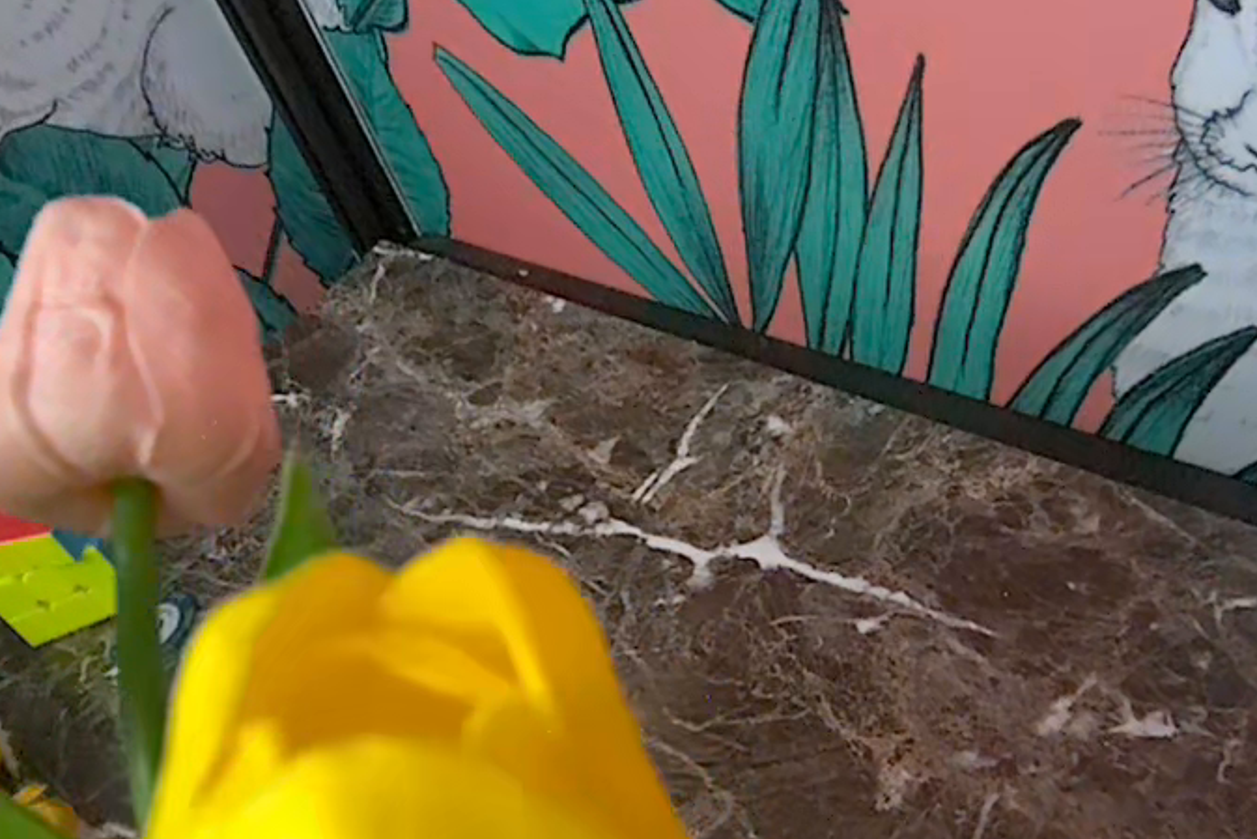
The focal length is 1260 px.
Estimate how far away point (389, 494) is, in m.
0.577
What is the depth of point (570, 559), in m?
0.520
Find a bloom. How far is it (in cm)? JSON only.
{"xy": [124, 357], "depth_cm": 14.5}
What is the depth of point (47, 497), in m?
0.151
